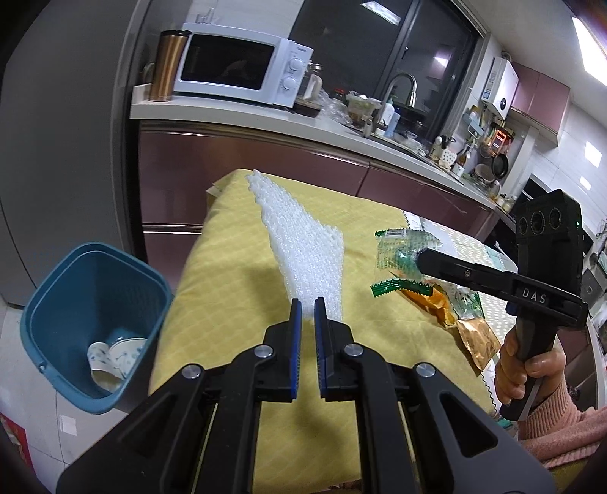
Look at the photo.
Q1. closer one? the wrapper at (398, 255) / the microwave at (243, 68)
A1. The wrapper

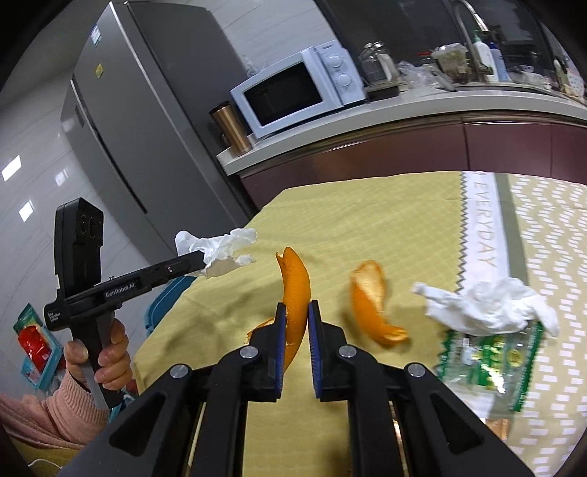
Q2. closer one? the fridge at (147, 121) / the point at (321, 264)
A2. The point at (321, 264)

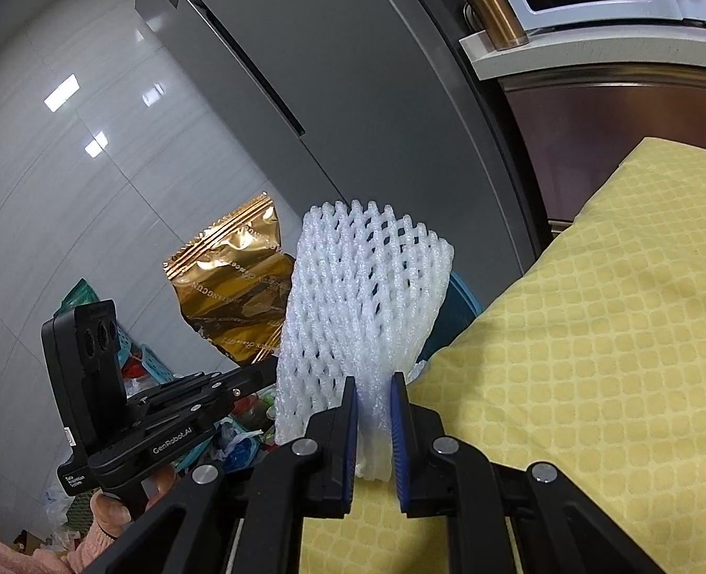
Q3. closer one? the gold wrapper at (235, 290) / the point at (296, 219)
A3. The gold wrapper at (235, 290)

